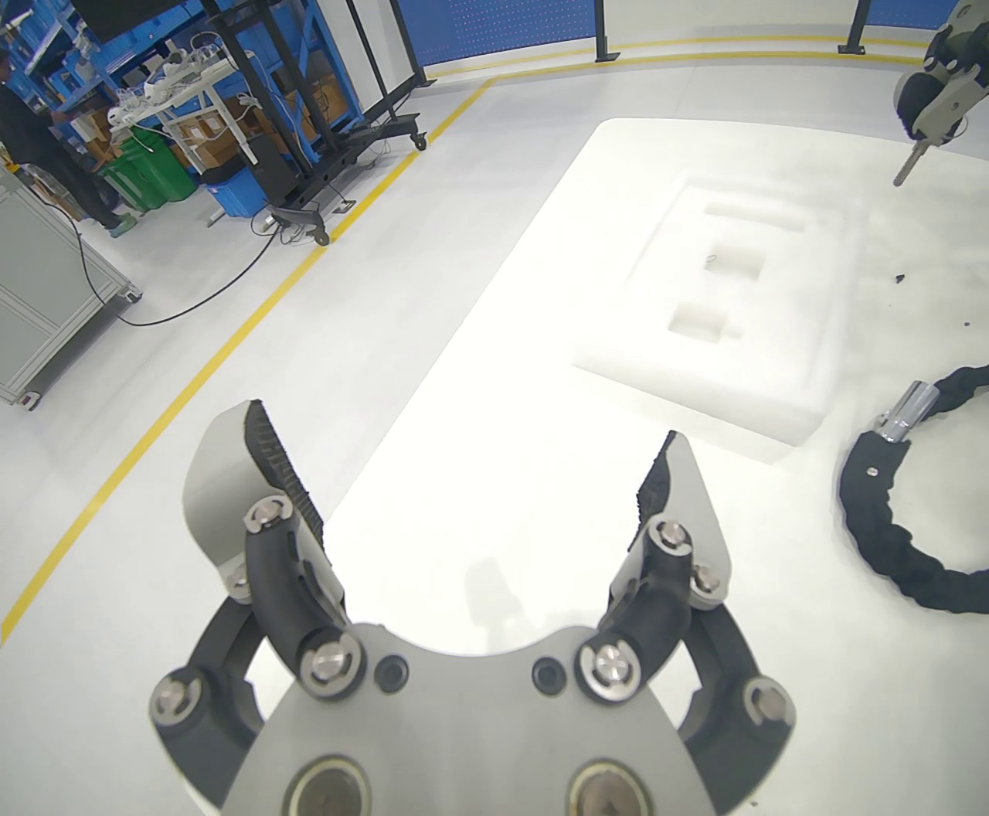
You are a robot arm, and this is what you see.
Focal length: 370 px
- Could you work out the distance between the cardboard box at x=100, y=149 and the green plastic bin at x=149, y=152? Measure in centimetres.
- Around 51.6 cm
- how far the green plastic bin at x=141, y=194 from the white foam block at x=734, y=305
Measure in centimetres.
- Around 451.8 cm
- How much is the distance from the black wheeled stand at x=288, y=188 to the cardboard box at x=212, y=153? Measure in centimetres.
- Around 87.3 cm
